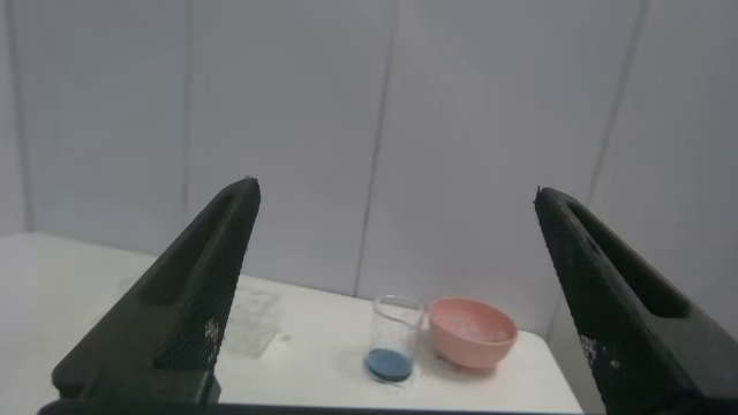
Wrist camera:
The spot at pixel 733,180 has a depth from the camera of 640 mm.
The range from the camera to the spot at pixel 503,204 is 711 mm.
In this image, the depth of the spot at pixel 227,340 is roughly 585 mm.
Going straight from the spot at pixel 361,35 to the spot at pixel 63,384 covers 711 mm.
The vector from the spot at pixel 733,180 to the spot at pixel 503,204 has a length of 383 mm.
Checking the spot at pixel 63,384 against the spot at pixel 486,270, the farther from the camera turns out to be the spot at pixel 486,270.
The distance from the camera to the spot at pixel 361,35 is 679 mm.
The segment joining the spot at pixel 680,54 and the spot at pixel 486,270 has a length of 489 mm.
